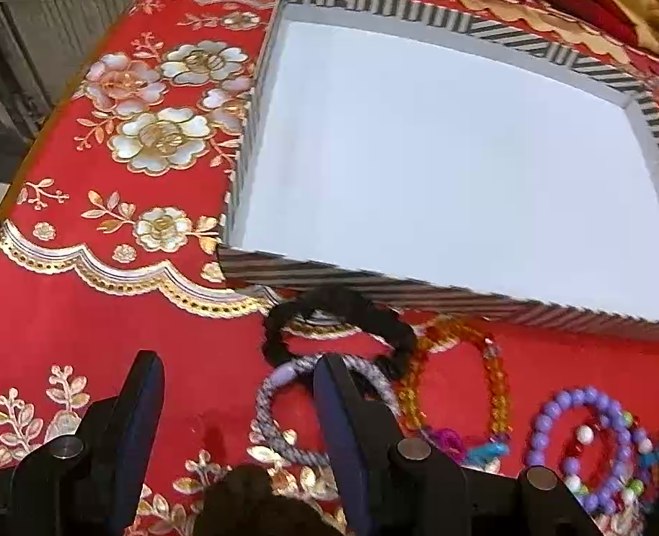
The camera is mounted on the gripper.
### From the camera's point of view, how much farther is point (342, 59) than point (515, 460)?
About 97 millimeters

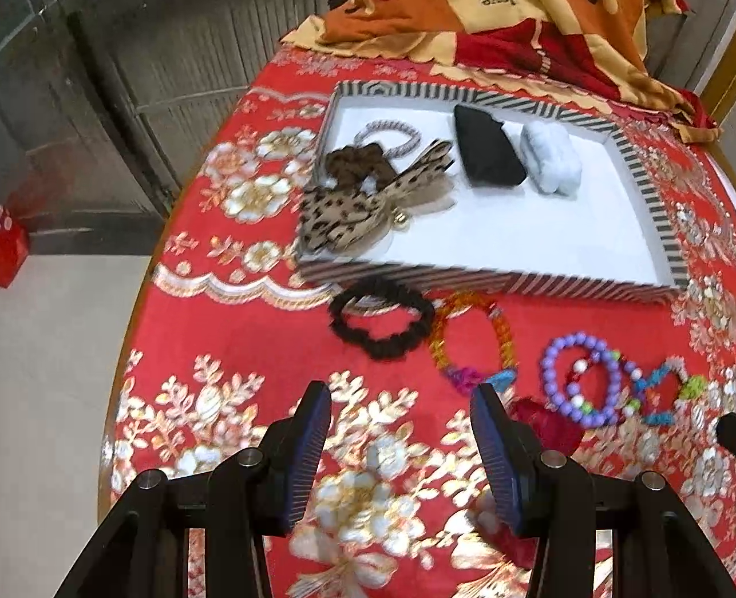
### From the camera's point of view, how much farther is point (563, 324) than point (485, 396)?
About 137 millimeters

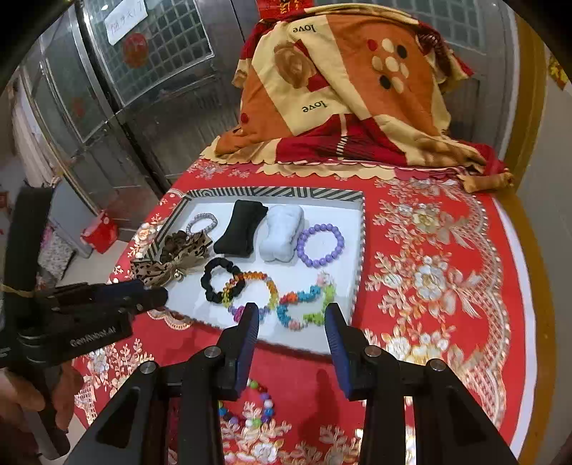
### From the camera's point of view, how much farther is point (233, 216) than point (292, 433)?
About 157 millimeters

